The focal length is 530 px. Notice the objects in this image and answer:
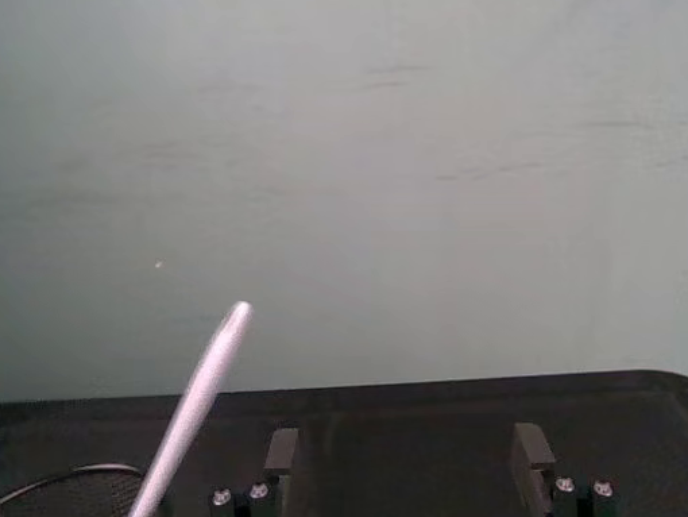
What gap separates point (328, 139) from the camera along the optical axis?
2.386 ft

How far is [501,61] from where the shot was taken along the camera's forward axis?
0.680 metres

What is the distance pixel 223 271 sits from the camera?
2.614 feet

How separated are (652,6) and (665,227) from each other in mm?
297

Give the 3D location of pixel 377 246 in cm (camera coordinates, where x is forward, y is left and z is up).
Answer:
(76.8, -4.8, 1.8)

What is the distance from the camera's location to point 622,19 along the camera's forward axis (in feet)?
2.142

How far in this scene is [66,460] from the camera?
1.406ft

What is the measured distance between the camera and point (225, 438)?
43.2 centimetres

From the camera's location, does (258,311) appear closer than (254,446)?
No

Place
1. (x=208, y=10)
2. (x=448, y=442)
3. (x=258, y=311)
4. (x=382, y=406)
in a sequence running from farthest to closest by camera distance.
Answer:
(x=258, y=311) > (x=208, y=10) > (x=382, y=406) > (x=448, y=442)

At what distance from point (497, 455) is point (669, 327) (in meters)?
0.549

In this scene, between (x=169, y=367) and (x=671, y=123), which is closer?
(x=671, y=123)

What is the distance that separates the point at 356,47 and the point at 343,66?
0.097 ft

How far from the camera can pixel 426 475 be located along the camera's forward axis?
1.208 feet

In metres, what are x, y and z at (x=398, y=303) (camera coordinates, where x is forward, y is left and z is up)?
(0.793, -0.082, -0.066)

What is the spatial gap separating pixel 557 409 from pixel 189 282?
56.2 centimetres

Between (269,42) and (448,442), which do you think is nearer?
(448,442)

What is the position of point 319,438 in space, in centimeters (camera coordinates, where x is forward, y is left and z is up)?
(42.0, 1.9, -14.1)

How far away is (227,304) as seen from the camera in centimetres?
81.3

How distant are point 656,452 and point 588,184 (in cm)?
43.9

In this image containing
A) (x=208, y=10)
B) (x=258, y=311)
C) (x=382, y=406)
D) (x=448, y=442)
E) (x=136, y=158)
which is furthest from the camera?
(x=258, y=311)

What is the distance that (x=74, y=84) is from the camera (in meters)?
0.729

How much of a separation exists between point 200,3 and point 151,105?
0.494 feet
